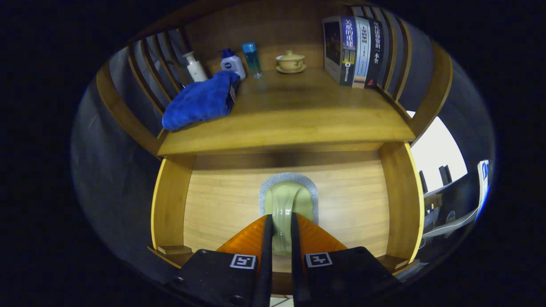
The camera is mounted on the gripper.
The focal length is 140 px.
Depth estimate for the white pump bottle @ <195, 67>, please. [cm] 31.3 centimeters
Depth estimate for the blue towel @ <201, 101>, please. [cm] 24.1 centimeters
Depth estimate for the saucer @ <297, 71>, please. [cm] 35.3 centimeters
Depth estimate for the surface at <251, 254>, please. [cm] 6.9 centimeters
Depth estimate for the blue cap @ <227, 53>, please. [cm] 30.1 centimeters
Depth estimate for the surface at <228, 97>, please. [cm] 26.5 centimeters
